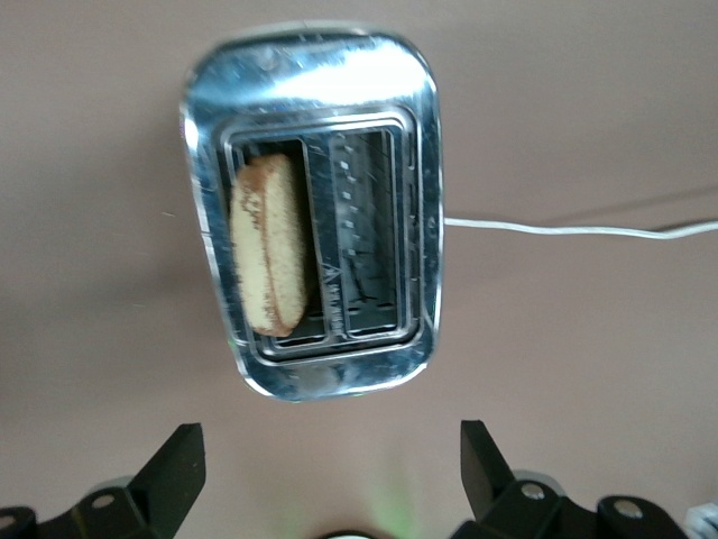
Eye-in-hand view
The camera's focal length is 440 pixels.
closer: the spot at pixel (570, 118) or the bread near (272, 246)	the bread near (272, 246)
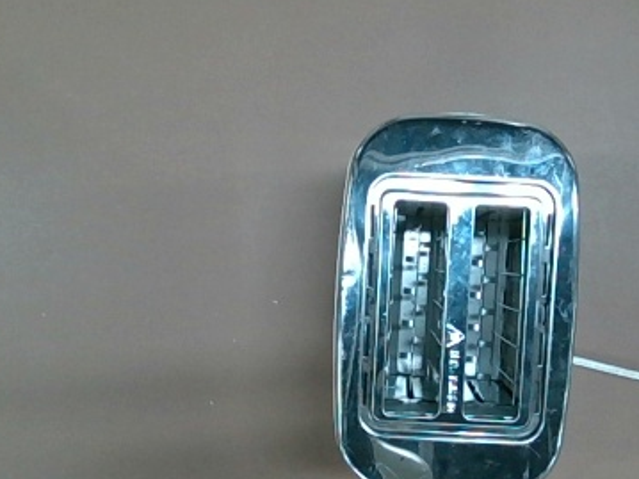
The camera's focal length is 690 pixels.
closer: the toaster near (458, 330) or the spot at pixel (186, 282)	the toaster near (458, 330)
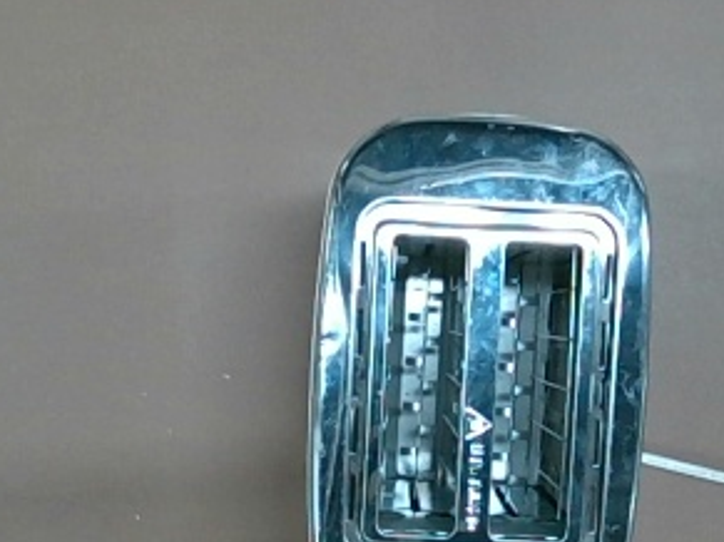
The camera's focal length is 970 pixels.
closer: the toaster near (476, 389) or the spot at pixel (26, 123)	the toaster near (476, 389)
